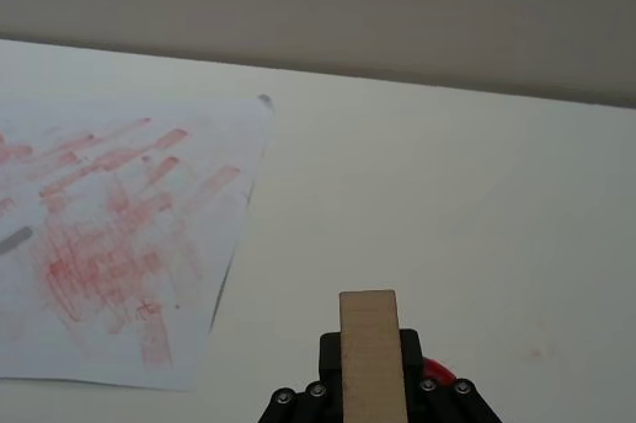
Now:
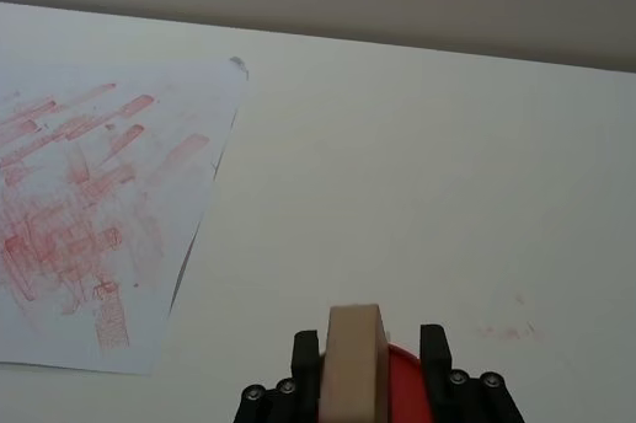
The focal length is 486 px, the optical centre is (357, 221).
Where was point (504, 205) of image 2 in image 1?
[519, 231]
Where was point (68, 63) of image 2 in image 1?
[105, 99]
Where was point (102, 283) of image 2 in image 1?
[144, 304]
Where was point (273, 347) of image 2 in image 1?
[309, 364]
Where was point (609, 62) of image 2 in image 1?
[609, 100]
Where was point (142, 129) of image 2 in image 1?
[176, 161]
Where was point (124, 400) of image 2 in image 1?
[169, 415]
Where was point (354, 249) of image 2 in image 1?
[382, 272]
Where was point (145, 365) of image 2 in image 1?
[188, 382]
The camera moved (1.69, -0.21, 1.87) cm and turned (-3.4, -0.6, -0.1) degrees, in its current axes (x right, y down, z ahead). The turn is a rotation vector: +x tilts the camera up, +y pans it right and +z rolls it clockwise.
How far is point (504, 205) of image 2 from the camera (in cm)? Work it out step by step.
Match in image 1: (519, 231)
Lens distortion: small
Corrected for the turn = (519, 231) rotated by (3.4, 0.6, 0.1) degrees = (525, 202)
Parallax in x = 525 − 504 = 21 px
Pixels from centre = 525 − 357 = 168 px
Depth = (focal length × move right − pixels from centre × move ahead) / parallax = (486 × 1.69 − 168 × 1.87) / 21 = (821.34 − 314.16) / 21 = 507.18 / 21 = 24.2 cm
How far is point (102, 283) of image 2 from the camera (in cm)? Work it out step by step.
Match in image 1: (144, 304)
Lens distortion: small
Corrected for the turn = (144, 304) rotated by (3.4, 0.6, 0.1) degrees = (152, 274)
Parallax in x = 152 − 102 = 50 px
Pixels from centre = 152 − 357 = -205 px
Depth = (focal length × move right − pixels from centre × move ahead) / parallax = (486 × 1.69 − (-205) × 1.87) / 50 = (821.34 − (-383.35)) / 50 = 1204.69 / 50 = 24.1 cm
